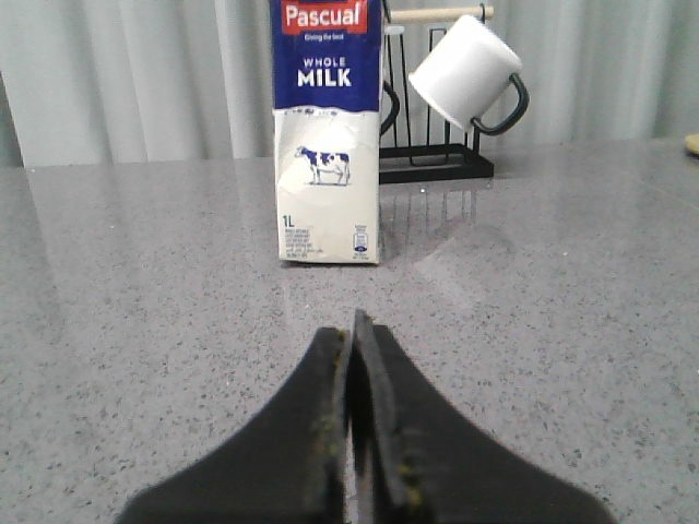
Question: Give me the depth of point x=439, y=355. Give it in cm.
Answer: 28.4 cm

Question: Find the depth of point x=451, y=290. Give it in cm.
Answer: 35.4 cm

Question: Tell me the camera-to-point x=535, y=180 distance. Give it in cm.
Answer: 58.9 cm

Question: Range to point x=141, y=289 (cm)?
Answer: 37.6 cm

